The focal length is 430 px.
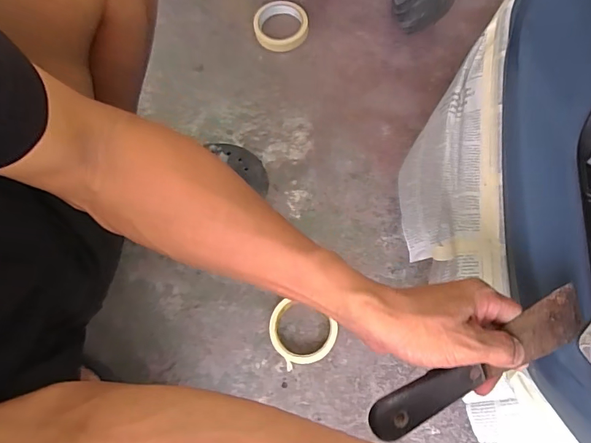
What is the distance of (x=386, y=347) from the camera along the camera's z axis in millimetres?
307

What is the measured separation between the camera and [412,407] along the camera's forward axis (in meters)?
0.306

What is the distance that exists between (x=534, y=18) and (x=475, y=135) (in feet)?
0.430

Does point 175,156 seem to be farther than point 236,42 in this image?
No

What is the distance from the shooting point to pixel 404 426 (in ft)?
0.991

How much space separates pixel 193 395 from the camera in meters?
0.290

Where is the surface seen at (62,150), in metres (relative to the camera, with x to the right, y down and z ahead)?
(-0.142, -0.043, 0.289)

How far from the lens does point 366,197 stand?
0.679m

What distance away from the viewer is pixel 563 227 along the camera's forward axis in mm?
387

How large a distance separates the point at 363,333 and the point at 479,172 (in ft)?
0.852

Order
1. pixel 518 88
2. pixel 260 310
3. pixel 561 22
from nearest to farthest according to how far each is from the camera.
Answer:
pixel 561 22 < pixel 518 88 < pixel 260 310

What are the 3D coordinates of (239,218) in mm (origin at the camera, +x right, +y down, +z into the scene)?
(-39, -1, 316)

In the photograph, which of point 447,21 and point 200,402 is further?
point 447,21

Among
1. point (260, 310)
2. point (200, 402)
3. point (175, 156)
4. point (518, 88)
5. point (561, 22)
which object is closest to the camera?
point (200, 402)

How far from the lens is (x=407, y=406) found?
0.305 metres

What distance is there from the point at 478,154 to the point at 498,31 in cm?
18.1

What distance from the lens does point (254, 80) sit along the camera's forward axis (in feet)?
2.586

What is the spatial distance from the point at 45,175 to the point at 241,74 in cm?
55.7

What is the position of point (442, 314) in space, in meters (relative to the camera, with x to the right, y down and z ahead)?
(0.106, 0.067, 0.295)

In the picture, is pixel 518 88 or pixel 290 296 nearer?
pixel 290 296

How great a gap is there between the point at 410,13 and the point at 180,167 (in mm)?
559

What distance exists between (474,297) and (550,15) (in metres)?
0.317

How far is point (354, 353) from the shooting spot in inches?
23.39
